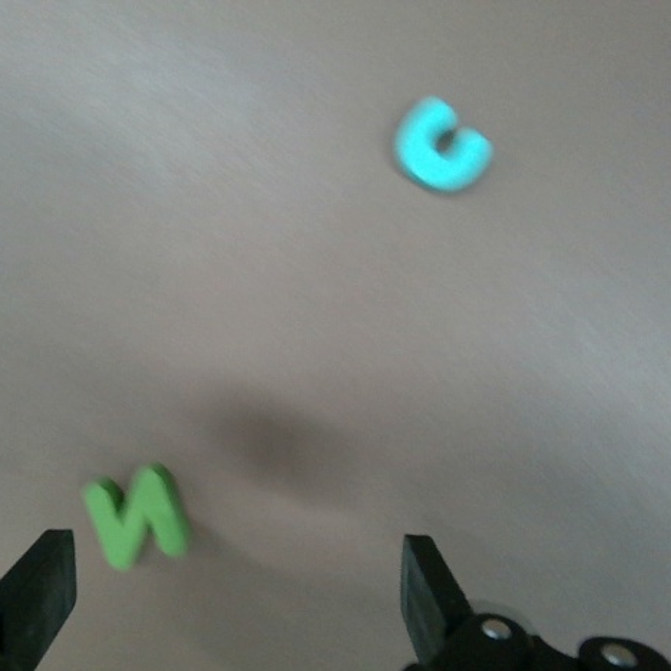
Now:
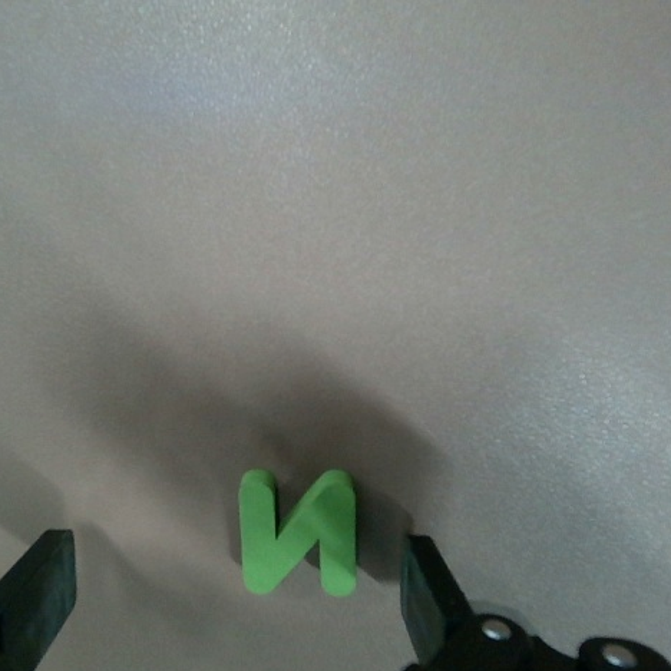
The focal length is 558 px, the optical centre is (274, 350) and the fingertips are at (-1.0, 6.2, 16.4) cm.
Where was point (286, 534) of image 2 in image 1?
[130, 519]
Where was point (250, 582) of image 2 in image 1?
[114, 562]
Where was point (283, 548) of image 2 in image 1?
[129, 530]
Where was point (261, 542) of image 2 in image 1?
[113, 529]
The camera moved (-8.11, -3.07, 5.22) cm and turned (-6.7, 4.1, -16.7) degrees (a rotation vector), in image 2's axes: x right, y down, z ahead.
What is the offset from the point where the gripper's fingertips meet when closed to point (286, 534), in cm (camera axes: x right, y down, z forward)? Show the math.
Same point in image 1: (130, 519)
Lens distortion: small
Corrected for the turn = (130, 519) rotated by (6.7, -4.1, 16.7) degrees = (57, 400)
Disparity in x = 57 − 286 = -229 px
Pixels from centre = 57 − 274 = -217 px
Depth = (focal length × move right − pixels from centre × move ahead) / disparity = (558 × (-8.11) − (-217) × 5.22) / (-229) = (-4525.38 − (-1132.74)) / (-229) = -3392.64 / (-229) = 14.8 cm
Right of the camera = (x − centre x) × depth / focal length = (286 − 274) × 14.8 / 558 = 0.3 cm
Down from the camera = (y − centre y) × depth / focal length = (534 − 350) × 14.8 / 558 = 4.9 cm
From the fingertips = (right, down, depth) − fingertips = (0.3, 4.9, 14.8) − (-1.0, 6.2, 16.4) = (1.3, -1.3, -1.6) cm
If I closed now, would that point be between the fingertips? maybe
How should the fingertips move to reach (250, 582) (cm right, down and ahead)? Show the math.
Same point in image 1: (114, 562)
Lens distortion: small
Corrected for the turn = (114, 562) rotated by (6.7, -4.1, 16.7) degrees = (31, 436)
Disparity in x = 31 − 250 = -219 px
Pixels from centre = 31 − 274 = -243 px
Depth = (focal length × move right − pixels from centre × move ahead) / disparity = (558 × (-8.11) − (-243) × 5.22) / (-219) = (-4525.38 − (-1268.46)) / (-219) = -3256.92 / (-219) = 14.9 cm
Right of the camera = (x − centre x) × depth / focal length = (250 − 274) × 14.9 / 558 = -0.6 cm
Down from the camera = (y − centre y) × depth / focal length = (582 − 350) × 14.9 / 558 = 6.2 cm
From the fingertips = (right, down, depth) − fingertips = (-0.6, 6.2, 14.9) − (-1.0, 6.2, 16.4) = (0.4, 0.0, -1.5) cm
If I closed now, would that point be between the fingertips? yes
